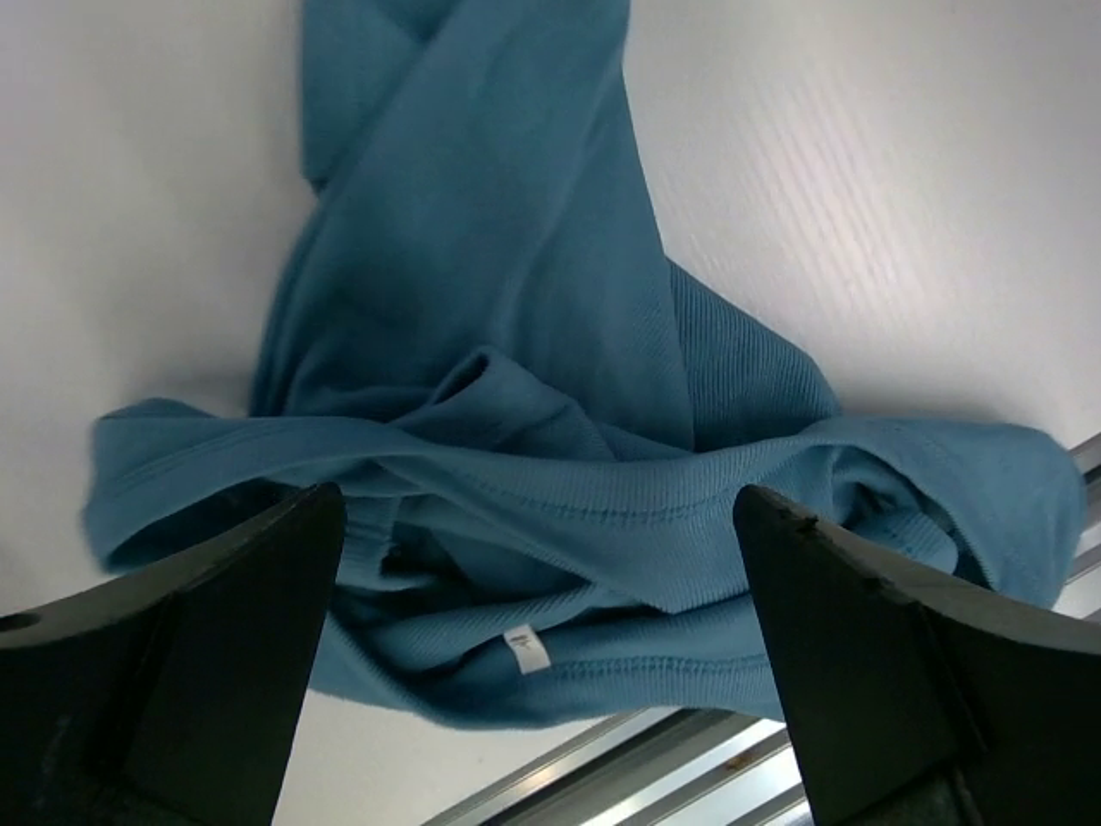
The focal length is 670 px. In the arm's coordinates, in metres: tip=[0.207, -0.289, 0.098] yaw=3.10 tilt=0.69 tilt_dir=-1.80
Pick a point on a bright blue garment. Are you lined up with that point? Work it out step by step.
Bright blue garment: at (541, 417)
Going straight down, the gripper lands at: (530, 473)
Offset right in the picture ≈ 0.004 m
Offset up in the picture ≈ 0.012 m
Picture right, in the arm's axes = (cos(yaw), sin(yaw)) = (cos(3.10), sin(3.10)) = (-0.999, 0.042)
Picture up, in the arm's axes = (-sin(yaw), cos(yaw)) = (-0.042, -0.999)
Move = offset right * picture right + offset up * picture up = 0.004 * (-0.999, 0.042) + 0.012 * (-0.042, -0.999) = (-0.005, -0.012) m
Goal = tip + move = (0.207, -0.289) + (-0.005, -0.012) = (0.202, -0.301) m
Length of the move = sqrt((-0.005)^2 + (-0.012)^2) = 0.013 m
Lined up (within 0.02 m)? 0.013 < 0.02, so yes
